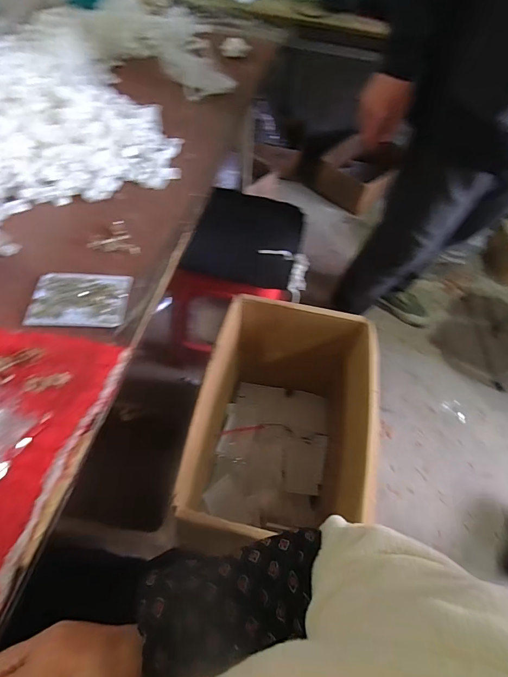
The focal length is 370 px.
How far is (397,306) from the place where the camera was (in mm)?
1425

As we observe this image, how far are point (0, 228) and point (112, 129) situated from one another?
1.000 ft

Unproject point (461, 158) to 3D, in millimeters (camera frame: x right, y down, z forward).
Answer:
(430, -373, 765)

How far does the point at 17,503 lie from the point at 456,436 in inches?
49.34

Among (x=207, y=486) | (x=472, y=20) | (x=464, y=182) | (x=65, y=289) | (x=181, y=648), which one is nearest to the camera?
(x=181, y=648)

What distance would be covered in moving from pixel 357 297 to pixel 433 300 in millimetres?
417

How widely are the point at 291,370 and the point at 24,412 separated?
2.374 ft

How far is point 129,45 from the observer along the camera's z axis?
3.321ft

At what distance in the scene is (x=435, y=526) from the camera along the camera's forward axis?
1.019 m

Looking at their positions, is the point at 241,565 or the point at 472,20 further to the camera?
the point at 472,20

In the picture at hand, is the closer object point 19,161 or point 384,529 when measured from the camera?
point 384,529

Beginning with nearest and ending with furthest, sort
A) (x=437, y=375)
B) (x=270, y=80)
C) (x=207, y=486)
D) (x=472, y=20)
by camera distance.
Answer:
(x=472, y=20) < (x=207, y=486) < (x=437, y=375) < (x=270, y=80)

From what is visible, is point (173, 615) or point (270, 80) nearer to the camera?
point (173, 615)

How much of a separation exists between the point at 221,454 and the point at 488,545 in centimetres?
80.6

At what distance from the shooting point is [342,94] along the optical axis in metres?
1.612

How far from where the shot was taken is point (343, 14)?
1.163m

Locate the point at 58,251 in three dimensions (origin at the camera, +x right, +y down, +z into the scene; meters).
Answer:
(-0.324, -0.144, 0.614)

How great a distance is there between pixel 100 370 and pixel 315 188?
1743mm

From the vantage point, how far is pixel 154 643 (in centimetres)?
28.3

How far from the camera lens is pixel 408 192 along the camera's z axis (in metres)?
0.919

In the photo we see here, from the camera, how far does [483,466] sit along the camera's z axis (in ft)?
3.838

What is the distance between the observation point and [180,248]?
2.071ft

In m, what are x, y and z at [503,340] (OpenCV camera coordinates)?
(0.980, 0.007, 1.449)
